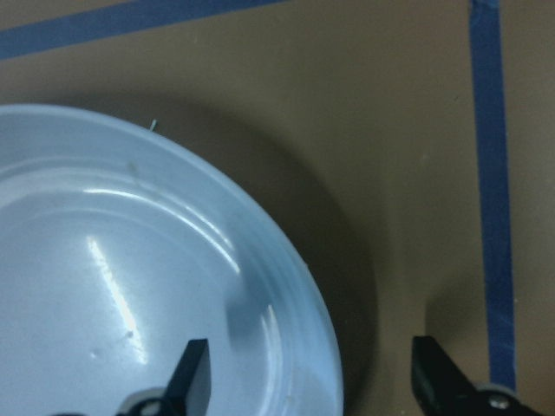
Prompt: Is point <269, 349> nearer the camera than point <321, 61> is? Answer yes or no.
Response: No

Prompt: Compute the depth of point <347, 347> in camera coordinates. Give it in metres. Digits only.
Response: 0.159

Prompt: What is the depth value of point <67, 222>, in metres? Digits only.
Response: 0.155

